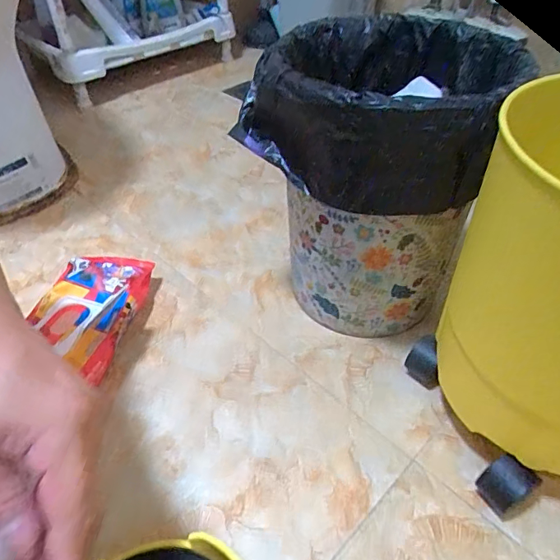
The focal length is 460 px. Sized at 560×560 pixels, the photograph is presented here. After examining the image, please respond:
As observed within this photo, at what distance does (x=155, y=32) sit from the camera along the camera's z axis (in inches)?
43.10

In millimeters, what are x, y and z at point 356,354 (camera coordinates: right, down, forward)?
(89, 87, 537)

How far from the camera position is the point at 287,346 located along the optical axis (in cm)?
55.0

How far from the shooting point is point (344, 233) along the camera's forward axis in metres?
0.456

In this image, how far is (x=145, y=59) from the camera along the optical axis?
1.063 meters

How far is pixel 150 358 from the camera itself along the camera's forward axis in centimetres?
54.0

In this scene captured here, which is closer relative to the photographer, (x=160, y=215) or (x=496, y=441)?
(x=496, y=441)

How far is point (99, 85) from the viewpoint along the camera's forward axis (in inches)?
42.17

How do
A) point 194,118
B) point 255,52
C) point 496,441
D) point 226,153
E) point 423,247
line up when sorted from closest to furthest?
point 496,441, point 423,247, point 226,153, point 194,118, point 255,52

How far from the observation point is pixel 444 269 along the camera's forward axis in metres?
0.509

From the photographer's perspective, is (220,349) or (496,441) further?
(220,349)

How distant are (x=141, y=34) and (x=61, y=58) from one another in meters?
0.225

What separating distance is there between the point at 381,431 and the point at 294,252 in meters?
0.218

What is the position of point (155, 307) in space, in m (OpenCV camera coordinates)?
(-0.162, 0.035, 0.598)

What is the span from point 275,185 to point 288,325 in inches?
12.44

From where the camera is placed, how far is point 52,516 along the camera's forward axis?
0.650 feet

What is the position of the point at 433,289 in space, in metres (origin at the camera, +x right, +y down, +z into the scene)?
(0.174, 0.010, 0.524)

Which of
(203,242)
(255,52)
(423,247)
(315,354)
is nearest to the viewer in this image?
(423,247)

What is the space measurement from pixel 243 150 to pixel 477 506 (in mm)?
663

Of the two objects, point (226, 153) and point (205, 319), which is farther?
point (226, 153)

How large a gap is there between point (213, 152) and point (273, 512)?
664 millimetres

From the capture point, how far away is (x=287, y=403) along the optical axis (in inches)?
19.62

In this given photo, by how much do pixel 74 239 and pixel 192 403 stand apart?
345 millimetres
